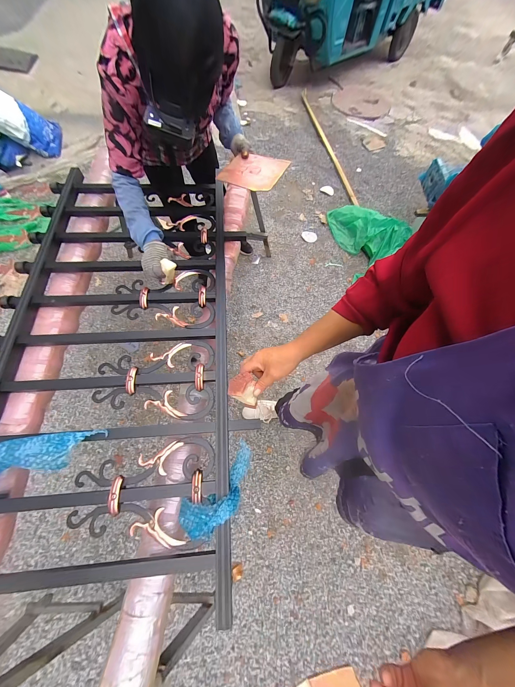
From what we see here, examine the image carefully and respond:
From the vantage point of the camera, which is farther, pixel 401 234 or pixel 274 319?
pixel 401 234

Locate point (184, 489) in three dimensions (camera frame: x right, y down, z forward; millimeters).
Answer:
(-170, 339, 554)

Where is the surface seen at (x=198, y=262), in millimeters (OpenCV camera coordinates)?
(-205, -281, 828)

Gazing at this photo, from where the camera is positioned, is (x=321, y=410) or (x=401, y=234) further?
(x=401, y=234)

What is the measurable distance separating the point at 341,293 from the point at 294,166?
1606mm

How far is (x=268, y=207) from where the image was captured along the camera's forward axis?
1946 mm

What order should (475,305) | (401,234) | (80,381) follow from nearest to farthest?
(475,305)
(80,381)
(401,234)

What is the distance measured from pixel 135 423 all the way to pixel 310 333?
113.9 centimetres

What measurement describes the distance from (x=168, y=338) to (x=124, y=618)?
0.619 m

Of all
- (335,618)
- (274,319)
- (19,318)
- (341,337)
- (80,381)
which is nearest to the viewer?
(341,337)

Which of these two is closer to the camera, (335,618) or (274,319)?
(335,618)

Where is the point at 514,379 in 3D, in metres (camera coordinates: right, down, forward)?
(0.161, 0.022, 0.149)

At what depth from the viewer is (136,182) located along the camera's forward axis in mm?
726

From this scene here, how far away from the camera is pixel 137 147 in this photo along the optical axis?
26.71 inches

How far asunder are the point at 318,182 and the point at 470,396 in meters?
2.602

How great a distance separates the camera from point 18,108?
1726 millimetres

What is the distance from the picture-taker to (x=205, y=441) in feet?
2.015

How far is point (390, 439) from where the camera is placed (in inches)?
10.14

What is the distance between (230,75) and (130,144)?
384 mm

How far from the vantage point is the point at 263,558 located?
1.010 m

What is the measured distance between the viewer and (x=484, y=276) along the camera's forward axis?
0.174m

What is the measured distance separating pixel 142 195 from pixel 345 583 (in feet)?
5.364

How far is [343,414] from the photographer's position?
1.483 ft
